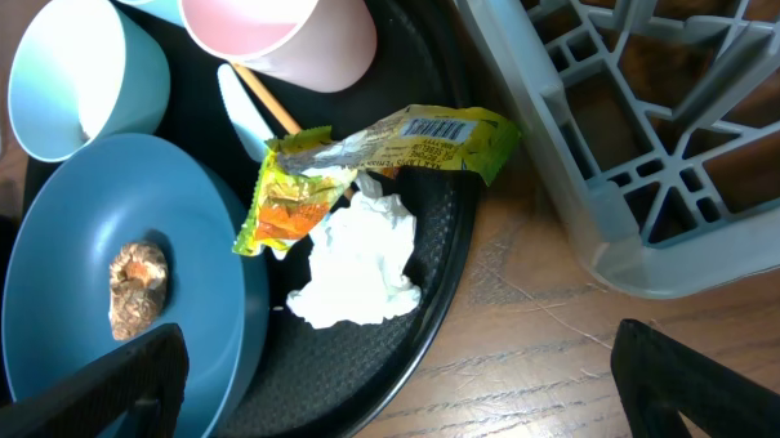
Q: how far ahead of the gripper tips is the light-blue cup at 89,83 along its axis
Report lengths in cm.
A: 26.1 cm
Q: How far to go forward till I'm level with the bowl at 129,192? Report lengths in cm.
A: 19.2 cm
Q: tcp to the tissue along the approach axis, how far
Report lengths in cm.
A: 10.3 cm
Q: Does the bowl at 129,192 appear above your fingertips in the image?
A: yes
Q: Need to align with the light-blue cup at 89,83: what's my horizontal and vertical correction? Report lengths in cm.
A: 24.5 cm left; 2.3 cm up
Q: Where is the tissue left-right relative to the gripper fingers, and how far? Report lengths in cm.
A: 2.0 cm left
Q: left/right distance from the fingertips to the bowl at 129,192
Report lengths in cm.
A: 18.9 cm left
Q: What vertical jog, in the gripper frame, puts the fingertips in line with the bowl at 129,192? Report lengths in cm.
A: 4.1 cm down
